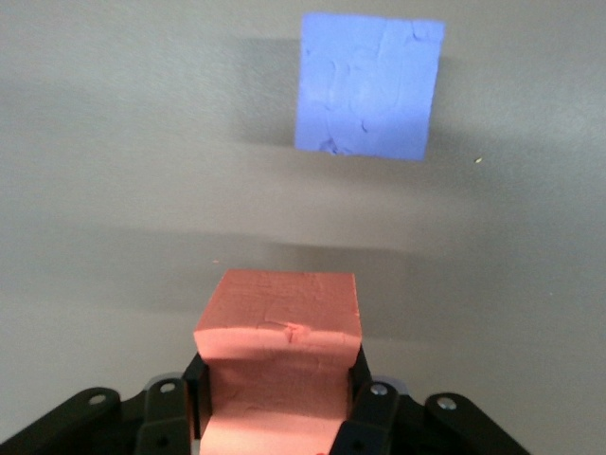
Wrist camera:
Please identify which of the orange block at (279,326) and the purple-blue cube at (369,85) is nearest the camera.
Going with the orange block.

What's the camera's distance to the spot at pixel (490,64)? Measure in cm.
The camera is 21.2 cm from the spot at pixel (490,64).

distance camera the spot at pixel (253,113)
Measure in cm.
I'd estimate 22.4 cm.

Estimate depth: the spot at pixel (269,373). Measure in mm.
Maybe 138 mm.

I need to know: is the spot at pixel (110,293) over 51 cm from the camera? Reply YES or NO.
NO

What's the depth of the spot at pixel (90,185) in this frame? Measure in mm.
Roughly 241 mm from the viewpoint.

